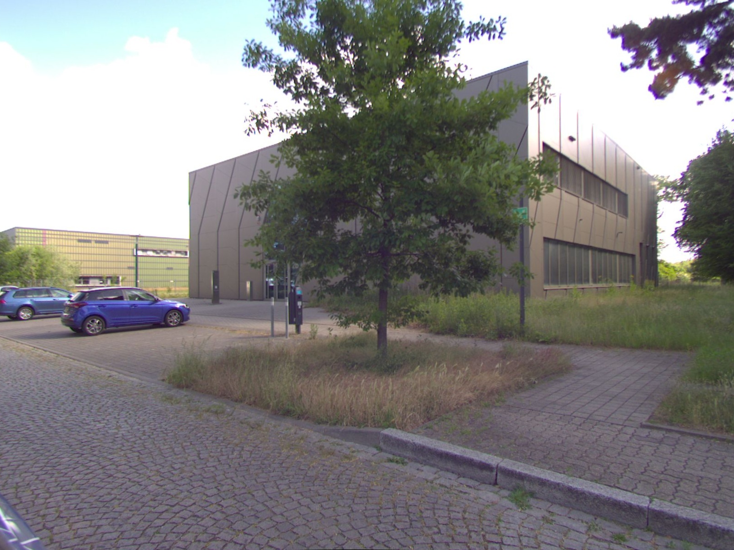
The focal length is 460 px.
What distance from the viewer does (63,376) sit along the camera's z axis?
7.89m

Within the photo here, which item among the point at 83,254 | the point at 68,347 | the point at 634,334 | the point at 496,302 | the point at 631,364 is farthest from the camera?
the point at 83,254

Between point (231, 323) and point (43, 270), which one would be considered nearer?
point (231, 323)

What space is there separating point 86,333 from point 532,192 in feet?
46.1

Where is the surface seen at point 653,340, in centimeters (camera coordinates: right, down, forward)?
(595, 132, 967)

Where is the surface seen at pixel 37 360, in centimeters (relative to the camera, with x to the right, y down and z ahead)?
(-707, 178, 966)

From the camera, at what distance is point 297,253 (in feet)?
25.6

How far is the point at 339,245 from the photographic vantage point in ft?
22.5

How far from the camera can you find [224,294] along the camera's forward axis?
32626mm

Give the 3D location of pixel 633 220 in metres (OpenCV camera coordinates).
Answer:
(19.48, -3.86, 33.96)

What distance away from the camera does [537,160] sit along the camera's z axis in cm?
716

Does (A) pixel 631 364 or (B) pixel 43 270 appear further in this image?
(B) pixel 43 270

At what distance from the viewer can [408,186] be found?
6.68 m

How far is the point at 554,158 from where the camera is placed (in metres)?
7.10

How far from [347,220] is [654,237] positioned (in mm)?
40695

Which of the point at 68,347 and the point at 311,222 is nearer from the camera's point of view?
the point at 311,222

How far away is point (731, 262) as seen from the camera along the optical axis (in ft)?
137

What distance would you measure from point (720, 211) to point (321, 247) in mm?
46473

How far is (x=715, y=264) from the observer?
4212cm

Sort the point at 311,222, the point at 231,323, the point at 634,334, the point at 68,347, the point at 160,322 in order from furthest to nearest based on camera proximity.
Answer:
the point at 231,323 → the point at 160,322 → the point at 68,347 → the point at 634,334 → the point at 311,222

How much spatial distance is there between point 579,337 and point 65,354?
39.7 feet

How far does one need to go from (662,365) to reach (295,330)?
32.4 feet

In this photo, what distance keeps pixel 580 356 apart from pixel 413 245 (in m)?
4.40
